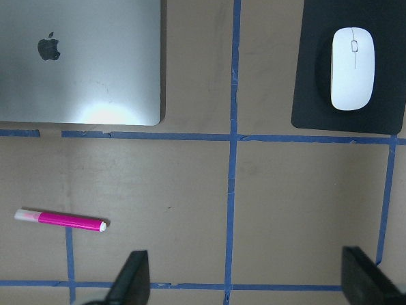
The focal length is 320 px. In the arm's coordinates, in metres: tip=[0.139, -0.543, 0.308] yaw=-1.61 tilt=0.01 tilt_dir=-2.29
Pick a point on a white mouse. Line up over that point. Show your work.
White mouse: at (353, 68)
Going straight down, the gripper lands at: (227, 159)
Offset right in the picture ≈ 0.170 m
Offset up in the picture ≈ 0.126 m
Picture right, in the arm's axes = (cos(yaw), sin(yaw)) = (cos(-1.61), sin(-1.61)) = (-0.039, -0.999)
Picture up, in the arm's axes = (-sin(yaw), cos(yaw)) = (0.999, -0.039)
Move = offset right * picture right + offset up * picture up = 0.170 * (-0.039, -0.999) + 0.126 * (0.999, -0.039) = (0.119, -0.175) m
Target = tip + move = (0.139, -0.543) + (0.119, -0.175) = (0.258, -0.718) m
Distance to move = sqrt(0.119^2 + (-0.175)^2) = 0.212 m
Lined up already (within 0.02 m)? 0.212 >= 0.02, so no
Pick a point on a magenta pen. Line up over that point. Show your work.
Magenta pen: at (61, 218)
Going straight down, the gripper lands at: (227, 159)
Offset right in the picture ≈ -0.250 m
Offset up in the picture ≈ -0.083 m
Picture right, in the arm's axes = (cos(yaw), sin(yaw)) = (cos(-1.61), sin(-1.61)) = (-0.039, -0.999)
Picture up, in the arm's axes = (-sin(yaw), cos(yaw)) = (0.999, -0.039)
Move = offset right * picture right + offset up * picture up = -0.250 * (-0.039, -0.999) + (-0.083) * (0.999, -0.039) = (-0.073, 0.253) m
Target = tip + move = (0.139, -0.543) + (-0.073, 0.253) = (0.066, -0.290) m
Distance to move = sqrt((-0.073)^2 + 0.253^2) = 0.263 m
Lined up already (within 0.02 m)? 0.263 >= 0.02, so no
